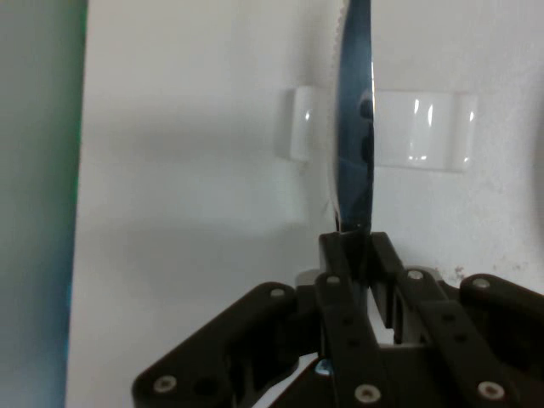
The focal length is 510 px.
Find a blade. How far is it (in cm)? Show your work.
Pixel: (354, 127)
Opposite edges: (337, 116), (373, 116)
Size in the image = 373 - 337 = 36 px
True size ≈ 1.2 cm
Distance = focal length * true size / size in the image = 510 * 1.2 / 36 = 17.0 cm
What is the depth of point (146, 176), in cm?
25.5
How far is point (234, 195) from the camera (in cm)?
25.0
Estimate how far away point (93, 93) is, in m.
0.26
